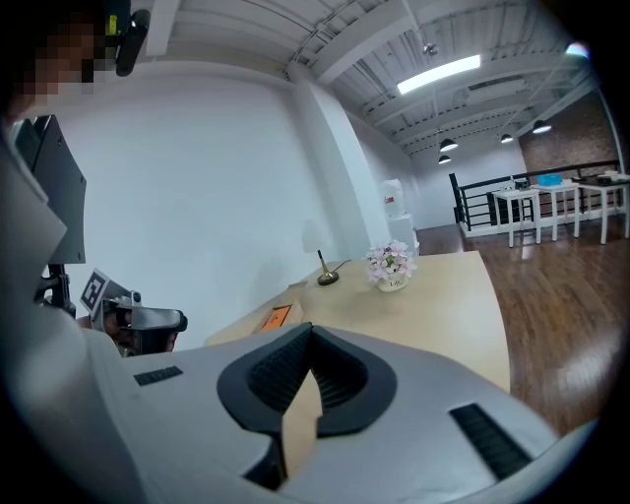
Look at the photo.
depth of the spot at pixel (364, 187) Answer: 1.319 m
Of the spot at pixel (337, 312) and the spot at pixel (303, 220), which lies nearer to the camera? Answer: the spot at pixel (337, 312)
How far does the camera sit from the spot at pixel (247, 298)? Answer: 0.788 m
